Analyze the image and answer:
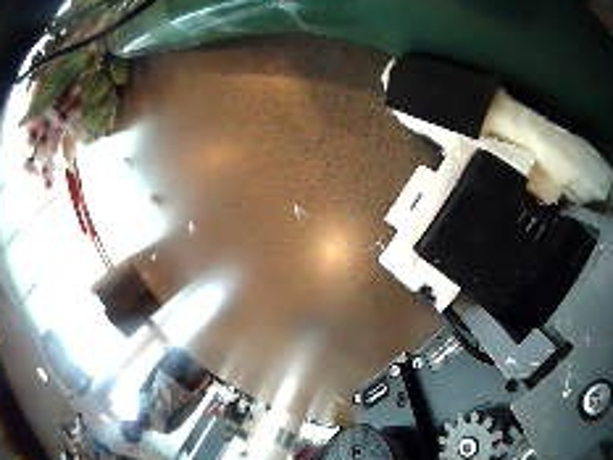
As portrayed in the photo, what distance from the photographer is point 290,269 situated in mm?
102

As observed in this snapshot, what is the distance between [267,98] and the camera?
6.6cm

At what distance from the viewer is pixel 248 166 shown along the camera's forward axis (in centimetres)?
8.4

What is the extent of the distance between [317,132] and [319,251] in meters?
0.049

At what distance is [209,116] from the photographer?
0.267 feet

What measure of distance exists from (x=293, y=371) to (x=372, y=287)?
159mm

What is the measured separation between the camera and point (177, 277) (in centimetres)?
18.4

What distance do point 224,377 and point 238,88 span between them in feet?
1.800

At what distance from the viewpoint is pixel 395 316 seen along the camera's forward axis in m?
0.086

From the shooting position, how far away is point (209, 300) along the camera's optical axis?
173 millimetres

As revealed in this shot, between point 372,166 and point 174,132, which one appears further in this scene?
point 174,132

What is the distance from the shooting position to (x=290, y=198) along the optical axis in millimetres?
82

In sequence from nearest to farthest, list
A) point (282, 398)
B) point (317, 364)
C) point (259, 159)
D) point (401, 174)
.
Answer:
point (401, 174)
point (259, 159)
point (317, 364)
point (282, 398)

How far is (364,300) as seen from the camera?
90 mm

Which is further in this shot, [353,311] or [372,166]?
[353,311]

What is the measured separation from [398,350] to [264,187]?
0.116 meters

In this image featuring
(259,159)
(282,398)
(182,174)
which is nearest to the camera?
(259,159)

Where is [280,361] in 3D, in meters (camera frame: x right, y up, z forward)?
(-0.030, -0.130, 0.175)

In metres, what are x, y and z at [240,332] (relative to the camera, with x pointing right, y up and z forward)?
(-0.066, -0.098, 0.177)

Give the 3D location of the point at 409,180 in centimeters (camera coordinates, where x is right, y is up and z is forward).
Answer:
(3.3, 1.7, 5.8)

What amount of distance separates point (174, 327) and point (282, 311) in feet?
1.175

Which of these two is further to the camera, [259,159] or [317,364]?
[317,364]

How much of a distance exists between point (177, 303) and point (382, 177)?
28.6 centimetres
